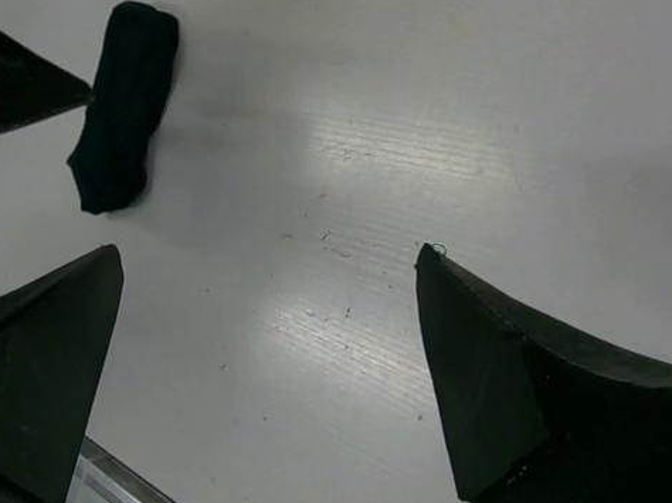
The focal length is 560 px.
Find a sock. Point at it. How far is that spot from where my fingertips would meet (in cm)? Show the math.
Where the fingertips would meet: pixel (266, 260), depth ≈ 14.9 cm
Sock: pixel (122, 108), depth ≈ 47.8 cm
Forward = object depth − fingertip depth = 47.8 − 14.9 = 32.9 cm
Right of the fingertips ≈ -13.5 cm
Down from the fingertips ≈ -9.0 cm
Total distance = √(forward² + right² + down²) = √(32.9² + (-13.5)² + (-9.0)²) = 36.7 cm
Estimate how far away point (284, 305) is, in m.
0.383
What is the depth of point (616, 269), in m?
0.283
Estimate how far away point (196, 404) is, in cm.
41.1
